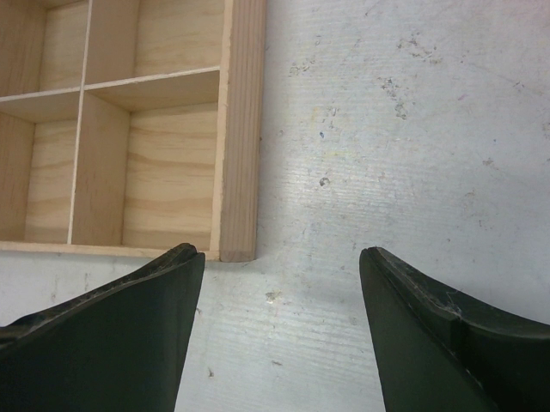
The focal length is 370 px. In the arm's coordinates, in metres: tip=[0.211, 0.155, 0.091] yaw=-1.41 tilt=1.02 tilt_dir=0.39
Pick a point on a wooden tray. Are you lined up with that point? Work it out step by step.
Wooden tray: pixel (93, 96)
Going straight down, the gripper lands at: (331, 249)
Gap right in the picture ≈ -0.159 m
Gap up in the picture ≈ 0.107 m
Picture right, in the arm's axes = (cos(yaw), sin(yaw)) = (cos(-1.41), sin(-1.41)) = (0.160, -0.987)
Picture up, in the arm's axes = (-sin(yaw), cos(yaw)) = (0.987, 0.160)
Move = gap right × picture right + gap up × picture up = -0.159 × (0.160, -0.987) + 0.107 × (0.987, 0.160) = (0.080, 0.174) m
Goal = tip + move = (0.211, 0.155) + (0.080, 0.174) = (0.291, 0.329) m
Length of the move = √(0.080² + 0.174²) = 0.192 m
Lined up (within 0.02 m)? 0.192 ≥ 0.02, so no
